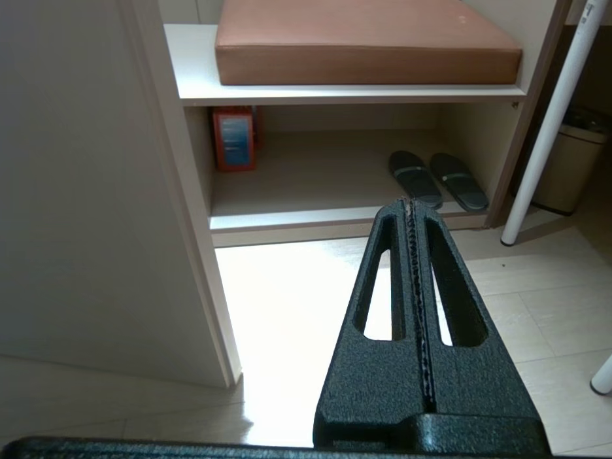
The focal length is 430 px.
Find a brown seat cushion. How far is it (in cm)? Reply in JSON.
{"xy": [364, 39], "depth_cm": 92.1}
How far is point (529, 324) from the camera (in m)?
1.039
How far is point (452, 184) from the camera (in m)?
1.275
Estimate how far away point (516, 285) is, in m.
1.128
